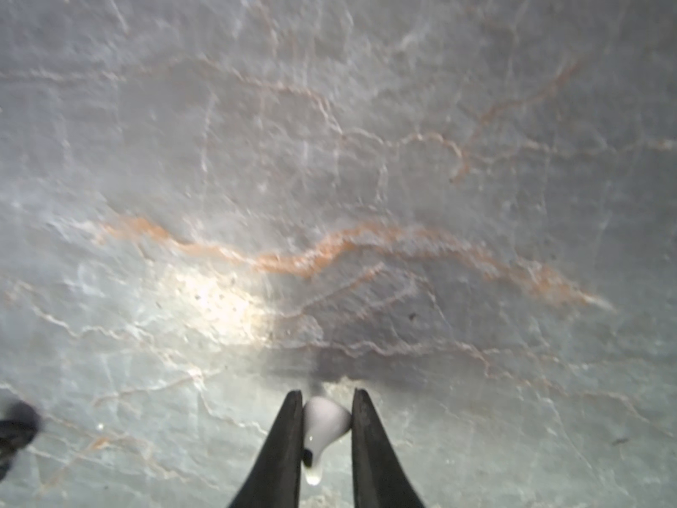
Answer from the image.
Along the camera's viewing axis, the small white stemmed plastic earbud @ (321, 429) is 8.8 cm out.
Along the camera's viewing axis, point (463, 114) is 8.6 cm out.
Along the camera's viewing axis, the grey veined stone-look tabletop @ (310, 176) is 9.0 cm out.
Along the camera's viewing axis, point (318, 239) is 9.5 cm out.
Along the camera's viewing axis, point (33, 125) is 8.5 cm out.
